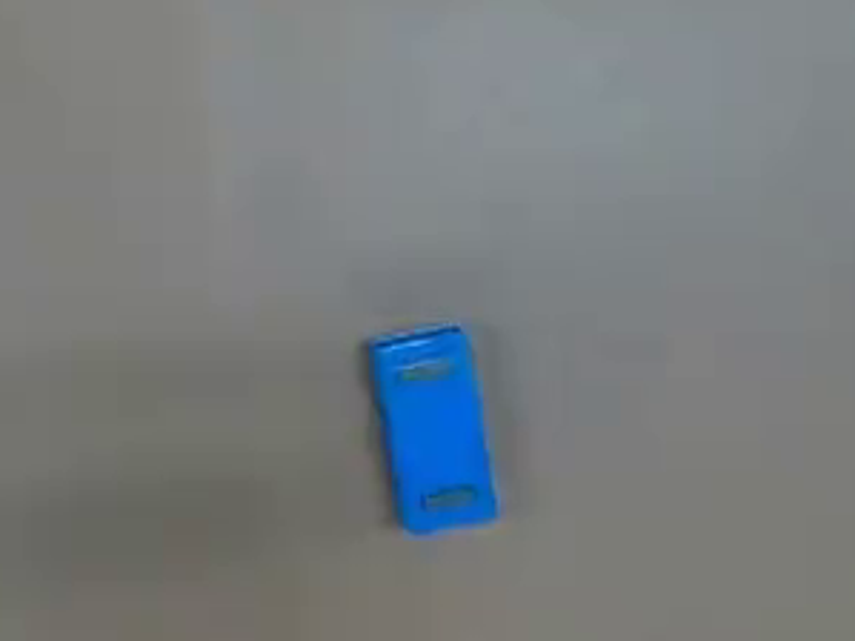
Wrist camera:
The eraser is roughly 6cm across.
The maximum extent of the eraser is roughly 11cm.
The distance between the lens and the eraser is 60cm.
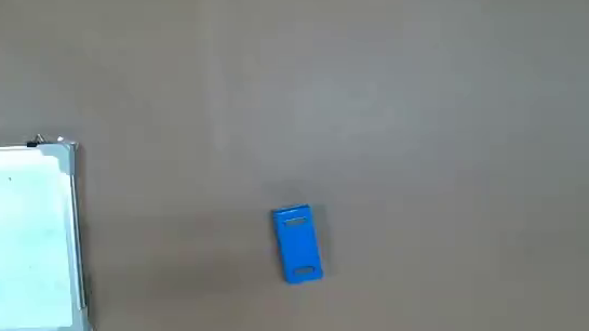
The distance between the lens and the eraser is 60cm.
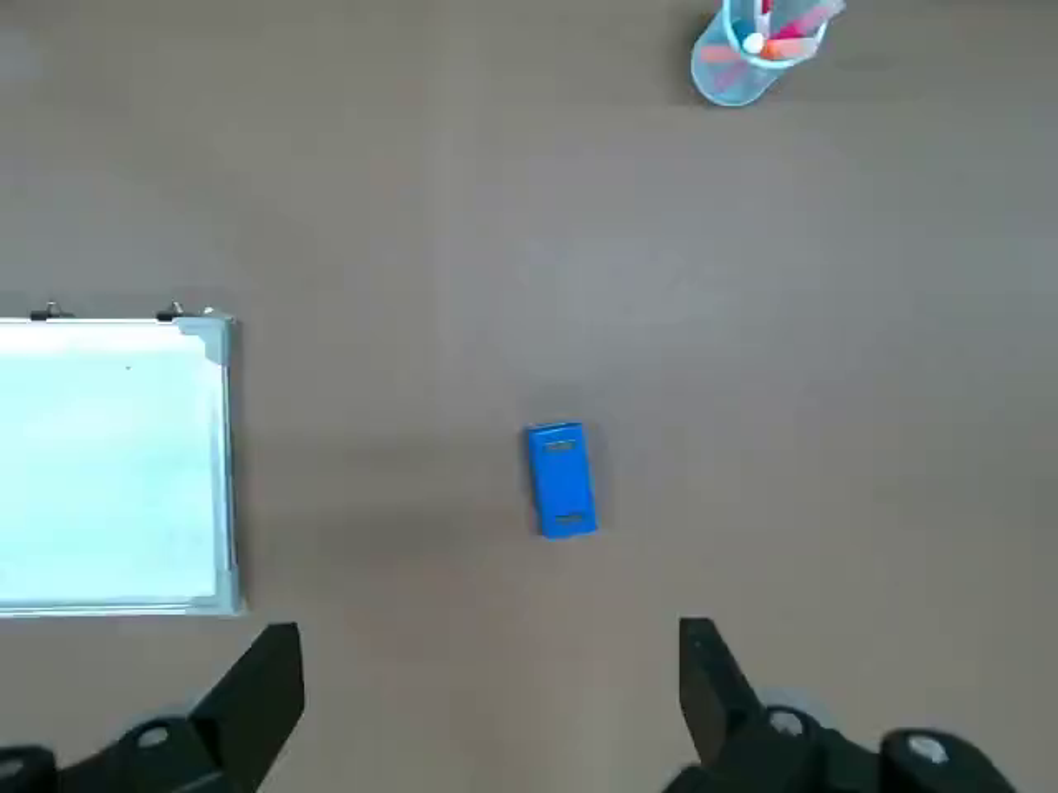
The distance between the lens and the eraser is 62cm.
